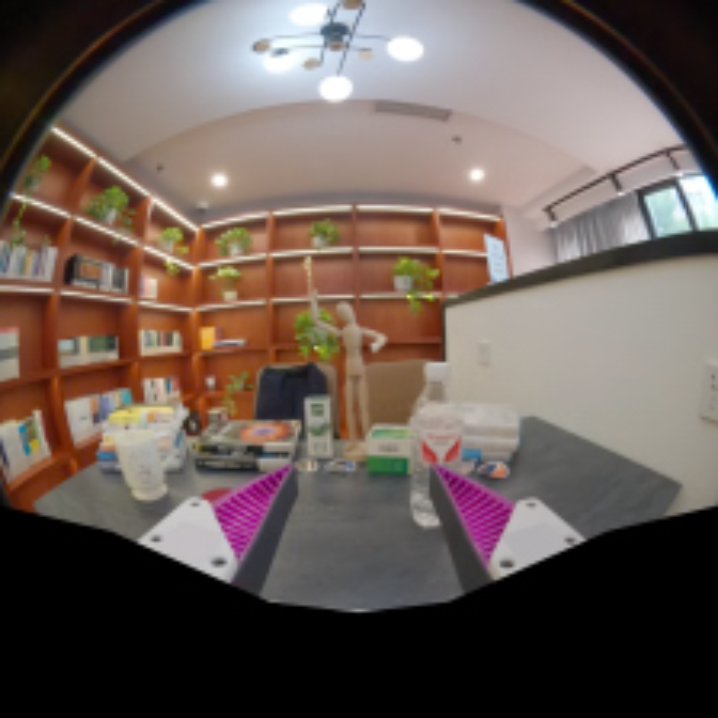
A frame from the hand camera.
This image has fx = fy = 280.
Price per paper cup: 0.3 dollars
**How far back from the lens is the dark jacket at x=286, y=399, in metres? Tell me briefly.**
1.14m.

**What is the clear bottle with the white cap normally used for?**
Holding drinking water

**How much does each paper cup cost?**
0.3 dollars

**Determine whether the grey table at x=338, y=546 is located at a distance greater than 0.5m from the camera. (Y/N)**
N.

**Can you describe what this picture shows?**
A fisheye view shows two purple-ribbed gripper fingers above a dark table holding a wooden mannequin, a bottle, a cup and boxes, with shelves of books and plants behind.

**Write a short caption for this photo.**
A gripper reaches over a cluttered desk in a room lined with wooden shelves.

